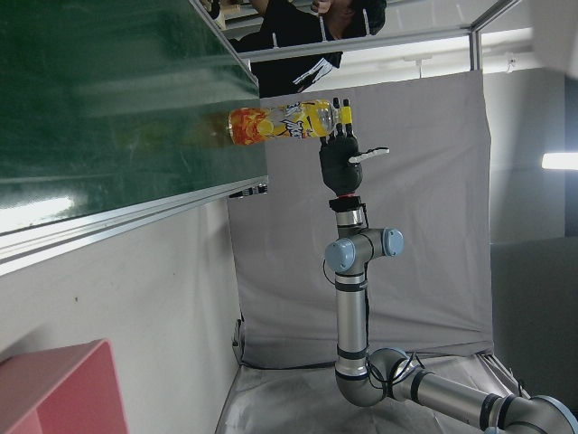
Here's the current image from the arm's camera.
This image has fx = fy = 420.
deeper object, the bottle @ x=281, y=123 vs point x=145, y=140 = The bottle @ x=281, y=123
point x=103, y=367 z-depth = 47 cm
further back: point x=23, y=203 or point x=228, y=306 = Point x=228, y=306
